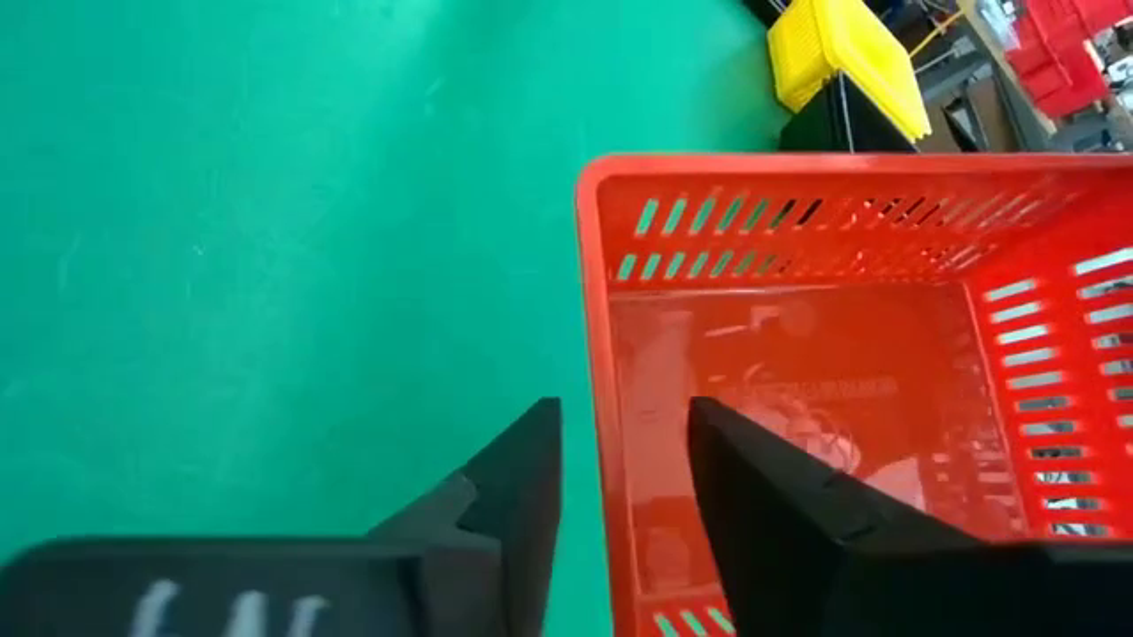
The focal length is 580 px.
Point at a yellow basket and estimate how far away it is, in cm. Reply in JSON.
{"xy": [827, 36], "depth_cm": 45.8}
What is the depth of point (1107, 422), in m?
0.161
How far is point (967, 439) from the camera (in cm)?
18.5
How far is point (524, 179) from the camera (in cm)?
28.2
